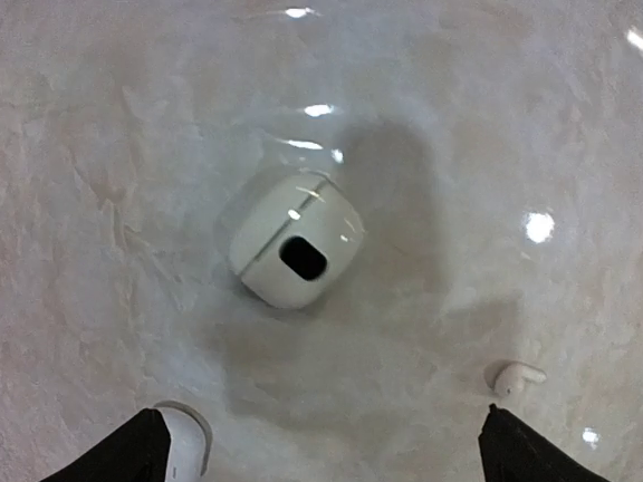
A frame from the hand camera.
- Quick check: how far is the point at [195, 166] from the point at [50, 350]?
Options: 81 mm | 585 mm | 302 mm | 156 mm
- 156 mm
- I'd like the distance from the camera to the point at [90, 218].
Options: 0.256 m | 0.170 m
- 0.170 m
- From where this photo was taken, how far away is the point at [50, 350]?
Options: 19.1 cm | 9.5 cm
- 19.1 cm
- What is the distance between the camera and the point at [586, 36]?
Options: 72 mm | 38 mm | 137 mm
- 137 mm
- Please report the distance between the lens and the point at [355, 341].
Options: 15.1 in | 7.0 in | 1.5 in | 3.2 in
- 7.0 in
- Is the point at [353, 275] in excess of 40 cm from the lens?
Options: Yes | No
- No
